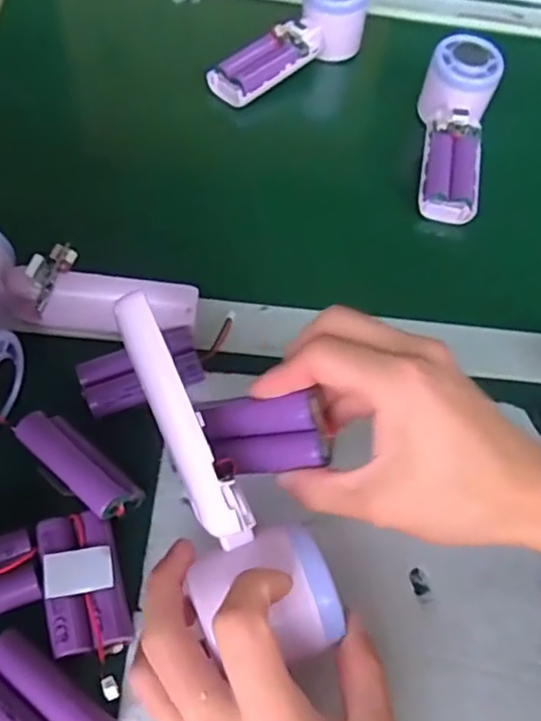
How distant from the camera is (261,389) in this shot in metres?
0.286

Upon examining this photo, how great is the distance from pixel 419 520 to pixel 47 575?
171 mm

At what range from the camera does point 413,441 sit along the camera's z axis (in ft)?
0.822

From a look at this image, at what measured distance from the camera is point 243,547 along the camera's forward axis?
26.6cm

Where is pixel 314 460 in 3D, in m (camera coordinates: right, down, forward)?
(0.019, 0.044, 0.280)

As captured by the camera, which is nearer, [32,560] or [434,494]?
[434,494]

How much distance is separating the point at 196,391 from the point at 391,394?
14.1cm

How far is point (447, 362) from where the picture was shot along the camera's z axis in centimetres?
26.2

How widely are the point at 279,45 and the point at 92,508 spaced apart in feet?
1.432

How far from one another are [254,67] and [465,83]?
0.170 metres

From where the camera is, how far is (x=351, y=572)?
1.059 feet

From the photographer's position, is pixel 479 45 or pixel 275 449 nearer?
pixel 275 449

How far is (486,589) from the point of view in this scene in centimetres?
32.6

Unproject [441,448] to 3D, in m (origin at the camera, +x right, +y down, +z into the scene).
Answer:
(0.066, 0.034, 0.250)

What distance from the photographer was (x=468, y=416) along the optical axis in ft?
0.832

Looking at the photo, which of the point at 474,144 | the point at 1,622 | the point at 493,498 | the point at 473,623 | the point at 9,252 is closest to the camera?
the point at 493,498

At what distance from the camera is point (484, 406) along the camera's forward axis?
10.46 inches

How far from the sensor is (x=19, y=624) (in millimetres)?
284

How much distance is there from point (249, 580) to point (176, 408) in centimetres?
7.4

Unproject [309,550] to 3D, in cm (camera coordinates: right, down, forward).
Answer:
(1.6, 7.7, 25.8)

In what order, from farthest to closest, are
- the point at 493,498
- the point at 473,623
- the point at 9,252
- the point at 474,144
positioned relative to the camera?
1. the point at 474,144
2. the point at 9,252
3. the point at 473,623
4. the point at 493,498

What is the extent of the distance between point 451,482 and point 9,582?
20.3cm
